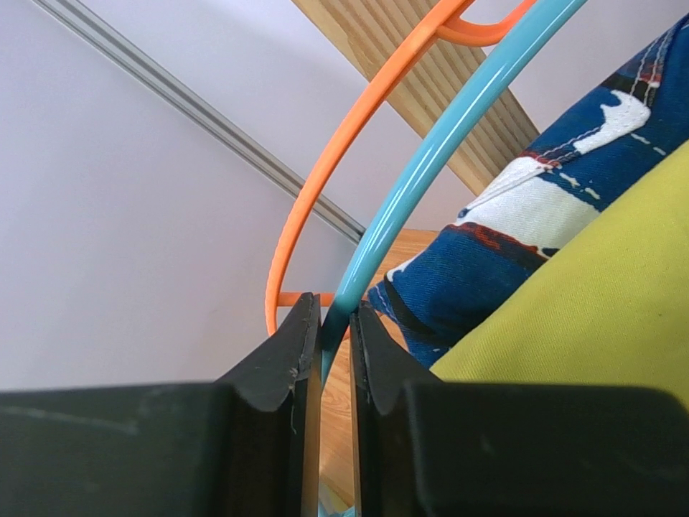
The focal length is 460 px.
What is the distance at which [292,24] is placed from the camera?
1.566ft

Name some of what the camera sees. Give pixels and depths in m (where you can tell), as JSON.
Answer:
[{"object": "blue hanger", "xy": [423, 161]}, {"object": "yellow-green trousers", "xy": [664, 301], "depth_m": 0.131}, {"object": "orange hanger", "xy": [351, 118]}, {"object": "navy trousers", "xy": [578, 183], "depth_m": 0.185}]

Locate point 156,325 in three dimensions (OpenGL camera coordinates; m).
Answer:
(-0.317, -0.113, -0.776)

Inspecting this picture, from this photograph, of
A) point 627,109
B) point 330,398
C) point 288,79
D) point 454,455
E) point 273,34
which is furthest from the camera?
point 330,398

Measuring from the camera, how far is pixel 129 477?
0.099ft

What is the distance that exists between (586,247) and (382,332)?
0.270 feet

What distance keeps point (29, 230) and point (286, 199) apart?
1.393ft

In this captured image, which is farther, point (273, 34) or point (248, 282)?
point (248, 282)

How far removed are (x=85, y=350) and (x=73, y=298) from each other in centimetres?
8.4

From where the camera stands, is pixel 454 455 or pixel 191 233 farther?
pixel 191 233

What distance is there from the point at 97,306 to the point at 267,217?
325 millimetres

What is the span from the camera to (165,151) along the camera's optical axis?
75.7 centimetres

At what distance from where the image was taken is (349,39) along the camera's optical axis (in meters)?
0.181

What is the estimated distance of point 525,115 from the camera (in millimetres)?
242

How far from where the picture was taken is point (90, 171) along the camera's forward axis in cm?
69.4

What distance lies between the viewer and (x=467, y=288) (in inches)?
7.51

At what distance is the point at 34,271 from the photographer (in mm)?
665

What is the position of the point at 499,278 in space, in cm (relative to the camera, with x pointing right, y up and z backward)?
(6.3, -0.8, -18.9)
